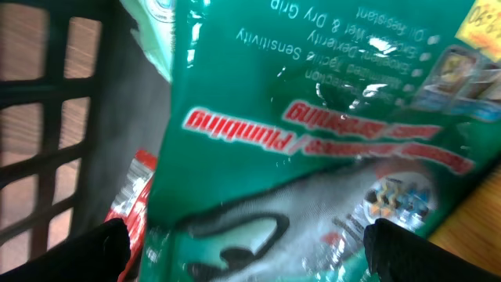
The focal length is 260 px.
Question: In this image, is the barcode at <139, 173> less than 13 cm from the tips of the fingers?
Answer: yes

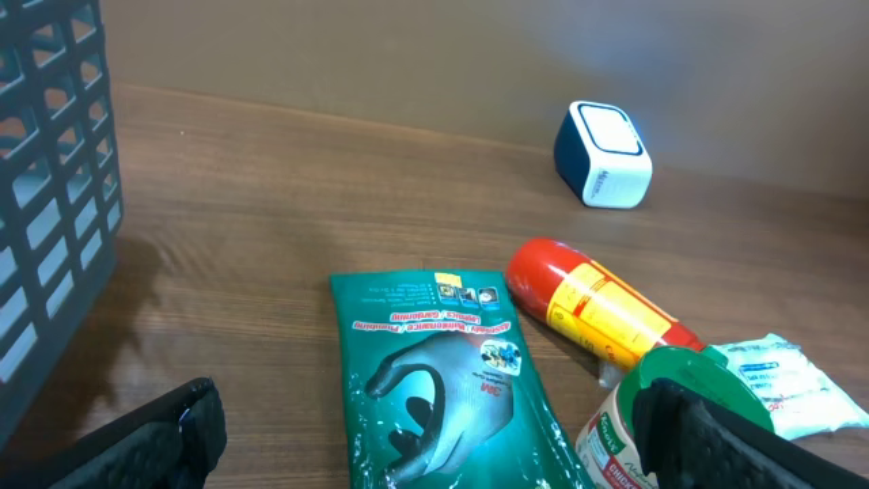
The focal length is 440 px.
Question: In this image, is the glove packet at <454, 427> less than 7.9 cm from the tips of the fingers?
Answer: no

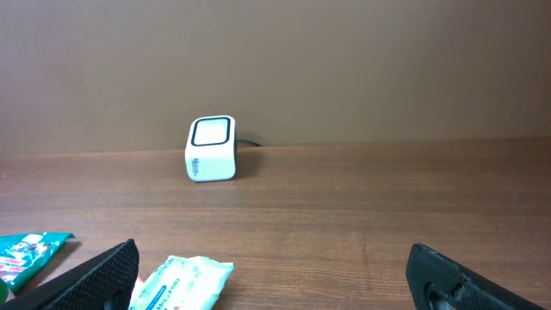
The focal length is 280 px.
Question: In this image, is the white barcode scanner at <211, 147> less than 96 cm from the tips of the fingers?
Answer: yes

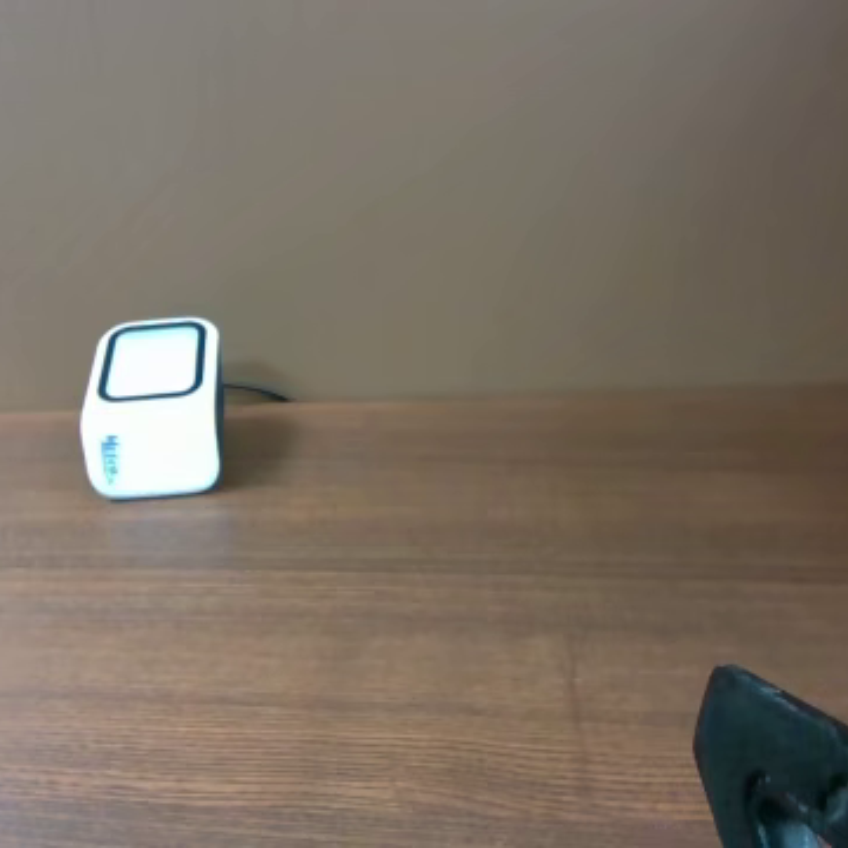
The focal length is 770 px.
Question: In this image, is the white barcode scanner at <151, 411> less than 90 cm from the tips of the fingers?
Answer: yes

